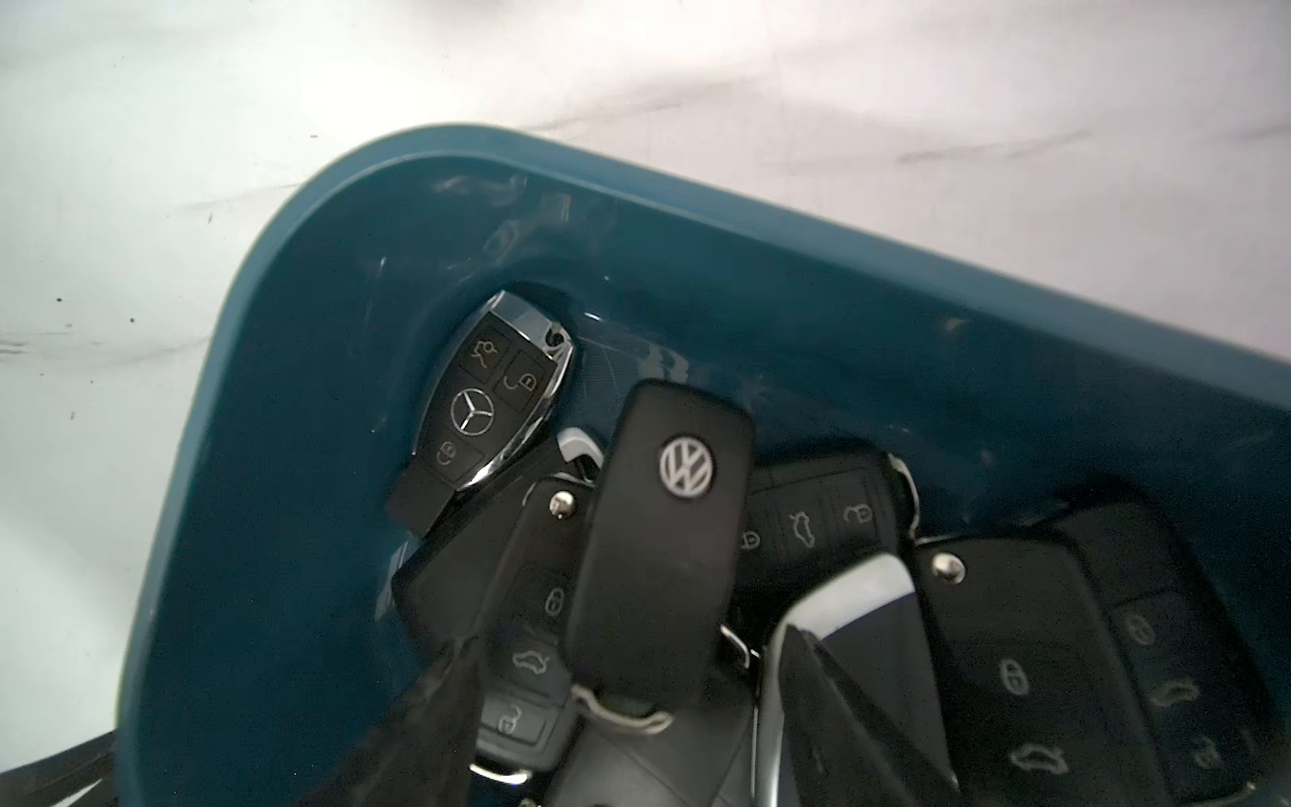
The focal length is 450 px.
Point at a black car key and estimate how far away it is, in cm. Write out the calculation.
Position in the image: (499, 382)
Endpoints: (436, 519), (534, 306)
Span in pixels = √((534 − 436)² + (519 − 306)²) = 234 px
Physical span ≈ 6.4 cm
Depth = focal length × physical span / span in pixels = 450 × 6.4 / 234 = 12.3 cm
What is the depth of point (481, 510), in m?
0.12
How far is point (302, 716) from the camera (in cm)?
11.9
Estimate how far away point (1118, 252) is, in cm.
11.6
